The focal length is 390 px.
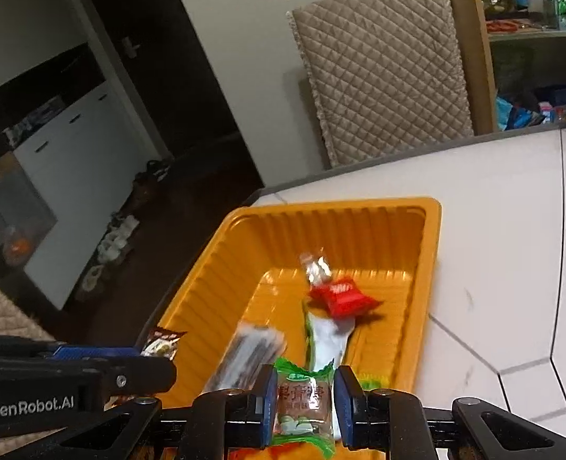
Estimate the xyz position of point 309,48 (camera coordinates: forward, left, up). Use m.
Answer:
(0.976, -0.064, 0.491)

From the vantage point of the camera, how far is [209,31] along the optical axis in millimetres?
1168

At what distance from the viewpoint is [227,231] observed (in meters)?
0.40

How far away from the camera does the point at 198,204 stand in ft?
7.63

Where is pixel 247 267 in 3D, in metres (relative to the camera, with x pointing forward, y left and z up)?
(0.401, 0.037, -0.038)

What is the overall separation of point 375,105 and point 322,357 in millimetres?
909

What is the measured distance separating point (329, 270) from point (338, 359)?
110 mm

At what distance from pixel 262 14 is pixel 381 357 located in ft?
3.80

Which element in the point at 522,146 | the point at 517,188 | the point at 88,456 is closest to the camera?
the point at 88,456

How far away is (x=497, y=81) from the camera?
1103mm

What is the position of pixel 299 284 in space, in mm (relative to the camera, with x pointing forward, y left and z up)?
(391, -16, -54)

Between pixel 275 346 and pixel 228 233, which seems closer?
pixel 275 346

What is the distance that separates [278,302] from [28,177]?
6.626ft

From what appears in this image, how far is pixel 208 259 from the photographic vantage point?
1.206 ft

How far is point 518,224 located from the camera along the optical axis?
1.151ft

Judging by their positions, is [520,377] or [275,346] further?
[275,346]

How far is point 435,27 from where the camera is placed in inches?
35.17

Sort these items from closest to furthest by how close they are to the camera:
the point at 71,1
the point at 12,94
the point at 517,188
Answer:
the point at 517,188
the point at 12,94
the point at 71,1

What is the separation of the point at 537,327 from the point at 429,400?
0.357ft

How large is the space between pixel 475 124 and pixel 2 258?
221.9 centimetres

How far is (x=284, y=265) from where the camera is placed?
1.347 ft

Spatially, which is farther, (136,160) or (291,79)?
(136,160)

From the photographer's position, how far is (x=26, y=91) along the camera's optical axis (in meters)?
1.93
